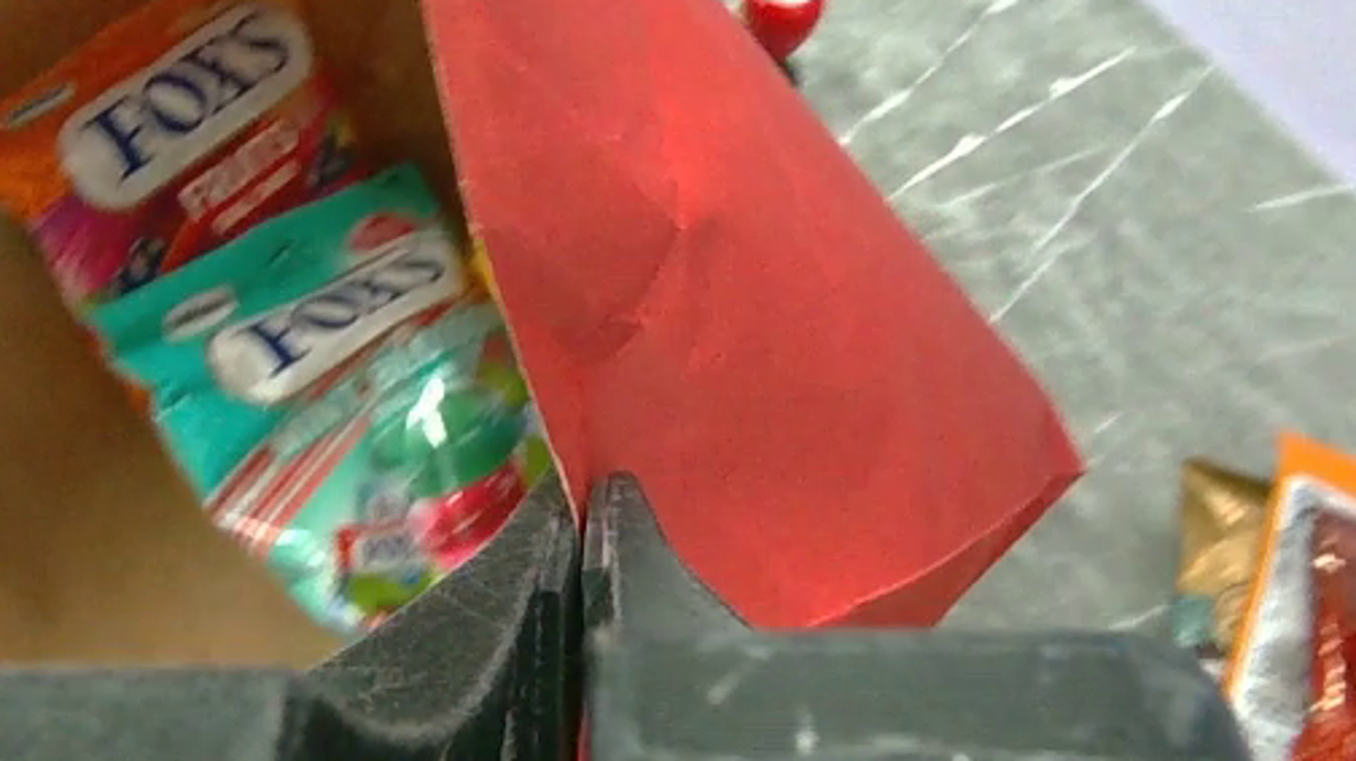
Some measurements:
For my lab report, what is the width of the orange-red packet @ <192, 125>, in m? 0.069 m
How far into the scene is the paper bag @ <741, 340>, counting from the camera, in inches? 7.0 in
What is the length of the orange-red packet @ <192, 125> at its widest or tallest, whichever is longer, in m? 0.100 m
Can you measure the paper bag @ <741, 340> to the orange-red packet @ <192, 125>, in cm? 21.8 cm
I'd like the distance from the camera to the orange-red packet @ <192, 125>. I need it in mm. 319 mm
